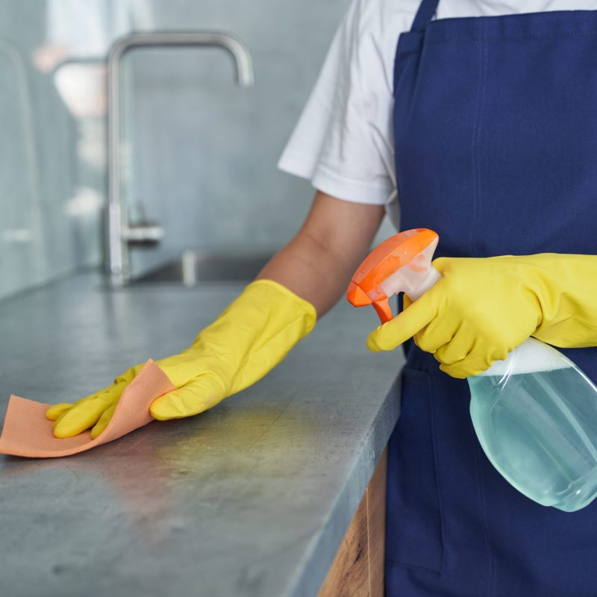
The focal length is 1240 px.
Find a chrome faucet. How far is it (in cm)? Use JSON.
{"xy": [116, 206], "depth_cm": 190.4}
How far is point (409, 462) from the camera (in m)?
1.208
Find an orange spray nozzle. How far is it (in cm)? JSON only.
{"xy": [390, 269], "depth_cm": 94.5}
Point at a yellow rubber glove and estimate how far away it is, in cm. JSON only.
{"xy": [209, 360], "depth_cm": 106.6}
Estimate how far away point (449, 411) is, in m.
1.178
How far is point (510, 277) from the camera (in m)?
0.987
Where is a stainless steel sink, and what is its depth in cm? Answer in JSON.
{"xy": [205, 269], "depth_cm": 212.2}
